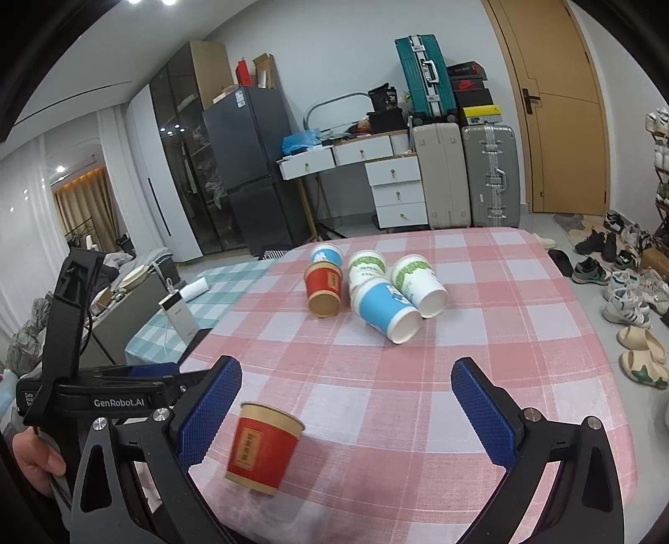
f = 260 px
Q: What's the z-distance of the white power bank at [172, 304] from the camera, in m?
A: about 0.609 m
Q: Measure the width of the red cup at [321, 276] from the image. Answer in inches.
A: about 2.4 in
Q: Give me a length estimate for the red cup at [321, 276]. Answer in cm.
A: about 10.5 cm
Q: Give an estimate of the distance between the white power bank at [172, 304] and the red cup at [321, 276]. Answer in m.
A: about 0.477 m
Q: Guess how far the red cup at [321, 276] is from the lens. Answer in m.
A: about 0.453 m
